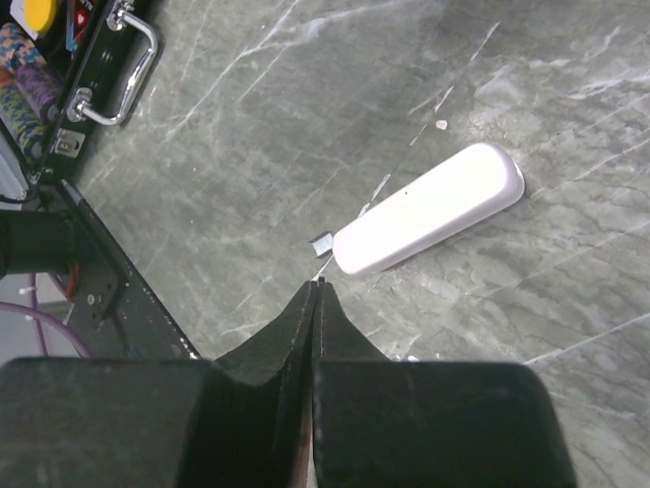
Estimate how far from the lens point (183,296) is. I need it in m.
The distance between the lens and point (183,296) is 0.344 meters.
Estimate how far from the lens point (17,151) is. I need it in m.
The distance between the lens and point (17,151) is 0.420 meters.
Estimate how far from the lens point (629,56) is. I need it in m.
The distance between the lens and point (629,56) is 0.190 meters.
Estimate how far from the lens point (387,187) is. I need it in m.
The distance between the lens and point (387,187) is 0.251 meters.
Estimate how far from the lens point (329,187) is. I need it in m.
The distance between the lens and point (329,187) is 0.272 meters.
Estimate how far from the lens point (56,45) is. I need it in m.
The distance between the lens and point (56,45) is 0.406 meters.
